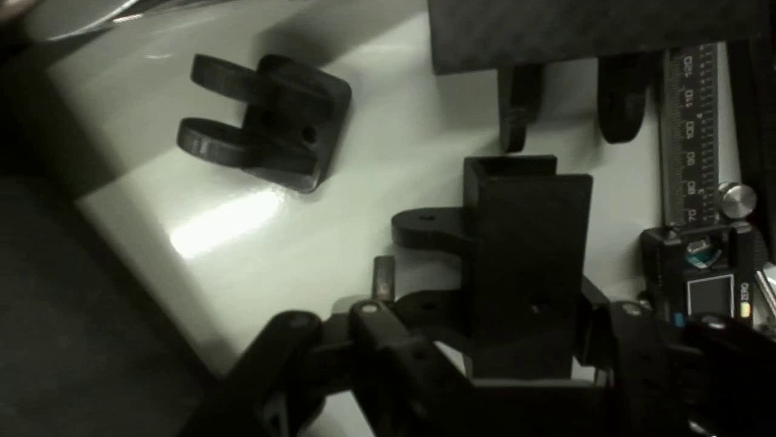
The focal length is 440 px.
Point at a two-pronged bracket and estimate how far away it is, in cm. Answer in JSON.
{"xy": [291, 118], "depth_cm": 14.3}
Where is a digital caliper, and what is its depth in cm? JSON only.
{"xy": [690, 188], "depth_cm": 15.0}
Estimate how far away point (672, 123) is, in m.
0.144
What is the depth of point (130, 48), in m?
0.148
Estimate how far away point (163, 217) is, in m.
0.166
